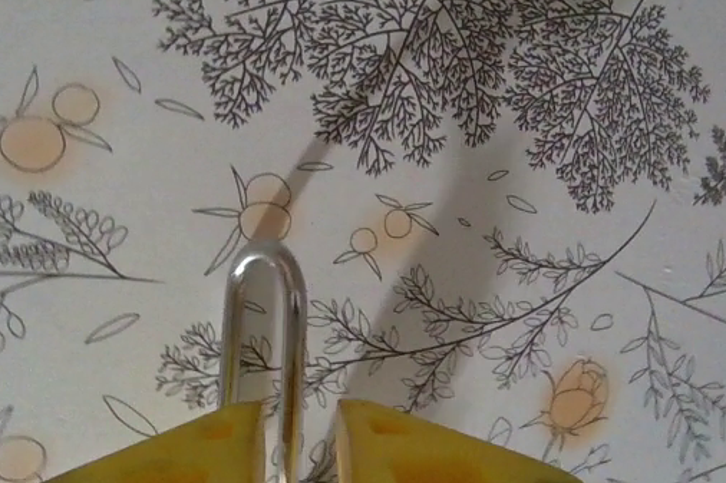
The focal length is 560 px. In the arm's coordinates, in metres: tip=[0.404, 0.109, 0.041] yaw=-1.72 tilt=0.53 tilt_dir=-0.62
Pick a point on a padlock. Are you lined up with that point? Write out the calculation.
Padlock: pixel (266, 346)
Going straight down, the gripper lands at: (267, 387)
Offset right in the picture ~ 0.000 m
Offset up in the picture ~ 0.008 m
Picture right, in the arm's axes = (cos(yaw), sin(yaw)) = (cos(-1.72), sin(-1.72)) = (-0.149, -0.989)
Picture up, in the arm's axes = (-sin(yaw), cos(yaw)) = (0.989, -0.149)
Move = offset right * picture right + offset up * picture up = 0.000 * (-0.149, -0.989) + 0.008 * (0.989, -0.149) = (0.008, -0.001) m
Goal = tip + move = (0.404, 0.109) + (0.008, -0.001) = (0.412, 0.108) m
Length of the move = sqrt(0.008**2 + (-0.001)**2) = 0.008 m
Lined up (within 0.02 m)? 0.008 < 0.02, so yes
